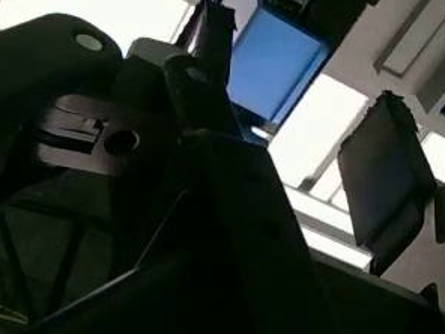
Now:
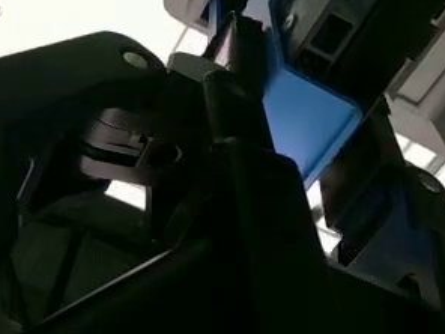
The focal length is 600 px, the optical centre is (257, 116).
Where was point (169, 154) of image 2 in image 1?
moved
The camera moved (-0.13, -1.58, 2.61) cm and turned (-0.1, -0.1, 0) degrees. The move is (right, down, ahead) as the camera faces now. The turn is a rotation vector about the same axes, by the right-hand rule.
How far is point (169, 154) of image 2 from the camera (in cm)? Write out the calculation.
In image 1: it moved, so can't triangulate
Depth ≈ 11.1 cm
